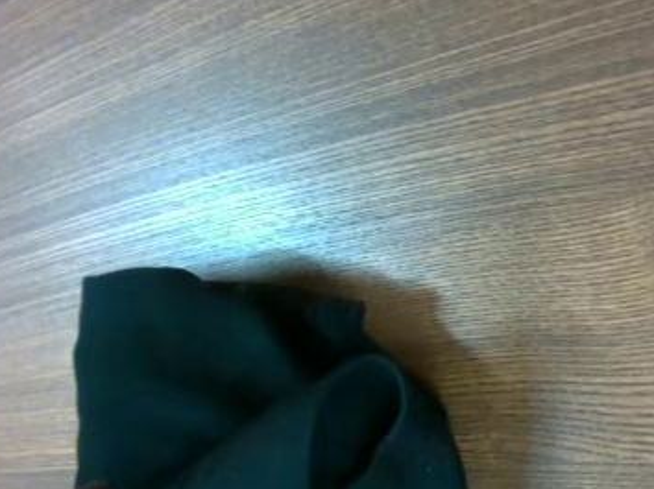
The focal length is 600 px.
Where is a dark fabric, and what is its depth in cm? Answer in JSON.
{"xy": [265, 440], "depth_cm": 23.1}
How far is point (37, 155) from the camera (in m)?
0.359
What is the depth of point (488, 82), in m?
0.242
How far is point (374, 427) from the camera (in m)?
0.245
